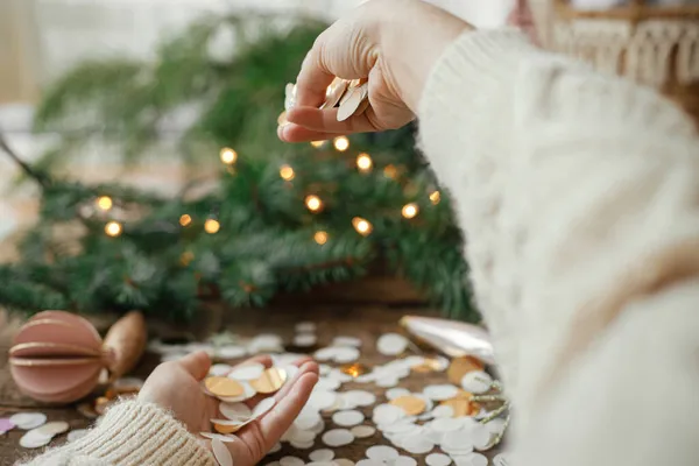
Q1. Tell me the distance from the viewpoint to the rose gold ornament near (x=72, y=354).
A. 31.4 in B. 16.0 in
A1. A

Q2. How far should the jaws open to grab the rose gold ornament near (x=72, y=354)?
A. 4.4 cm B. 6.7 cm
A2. B

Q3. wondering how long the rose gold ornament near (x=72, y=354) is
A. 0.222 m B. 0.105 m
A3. B

